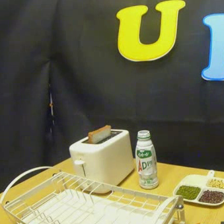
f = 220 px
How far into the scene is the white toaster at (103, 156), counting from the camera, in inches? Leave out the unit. 23.6
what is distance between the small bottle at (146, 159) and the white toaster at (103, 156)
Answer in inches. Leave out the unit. 4.8
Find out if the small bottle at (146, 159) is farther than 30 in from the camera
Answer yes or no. no
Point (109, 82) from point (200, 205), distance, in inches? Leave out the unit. 26.0
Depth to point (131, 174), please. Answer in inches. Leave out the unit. 28.5
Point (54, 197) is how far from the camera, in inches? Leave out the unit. 23.7
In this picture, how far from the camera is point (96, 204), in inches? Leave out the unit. 21.3
